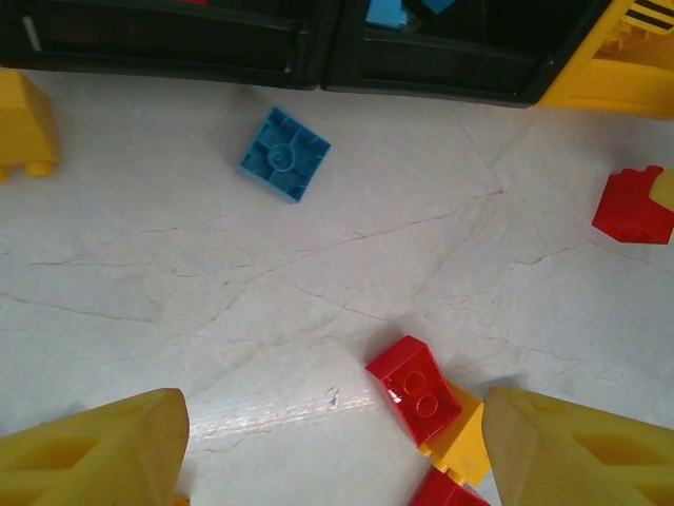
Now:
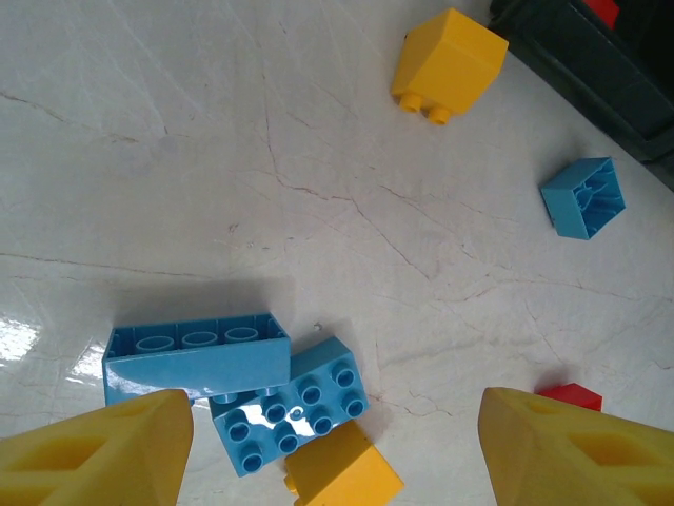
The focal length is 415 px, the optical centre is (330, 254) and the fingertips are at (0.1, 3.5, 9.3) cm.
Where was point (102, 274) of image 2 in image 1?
out of view
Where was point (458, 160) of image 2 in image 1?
[111, 193]
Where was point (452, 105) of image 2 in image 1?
[34, 158]
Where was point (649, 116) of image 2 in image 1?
[262, 48]
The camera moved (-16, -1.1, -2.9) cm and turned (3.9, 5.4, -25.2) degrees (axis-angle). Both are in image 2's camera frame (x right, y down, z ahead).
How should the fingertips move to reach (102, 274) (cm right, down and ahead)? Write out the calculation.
Match in image 1: out of view, so can't triangulate
Depth by eye ≈ 15.6 cm
Right of the camera = (x − centre x) × depth / focal length = (102 − 330) × 15.6 / 415 = -8.6 cm
Down from the camera = (y − centre y) × depth / focal length = (274 − 254) × 15.6 / 415 = 0.8 cm
From the fingertips = (right, down, depth) − fingertips = (-8.6, 0.8, 15.6) − (0.1, 3.5, 9.3) = (-8.7, -2.7, 6.3) cm
Would the fingertips close on that exact spot? no
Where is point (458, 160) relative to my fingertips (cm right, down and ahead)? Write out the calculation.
Match in image 1: (111, 193)
Lens distortion: small
Corrected for the turn = (111, 193) rotated by (-3.9, -5.4, 25.2) degrees = (107, 119)
Shift in x = 107 − 458 = -351 px
Pixels from centre = 107 − 330 = -223 px
Depth = (focal length × move right − pixels from centre × move ahead) / shift = (415 × (-16) − (-223) × (-2.9)) / (-351) = (-6640 − 646.7) / (-351) = -7286.7 / (-351) = 20.8 cm
Right of the camera = (x − centre x) × depth / focal length = (458 − 330) × 20.8 / 415 = 6.4 cm
Down from the camera = (y − centre y) × depth / focal length = (160 − 254) × 20.8 / 415 = -4.7 cm
From the fingertips = (right, down, depth) − fingertips = (6.4, -4.7, 20.8) − (0.1, 3.5, 9.3) = (6.3, -8.2, 11.5) cm
Would the fingertips close on that exact spot? no
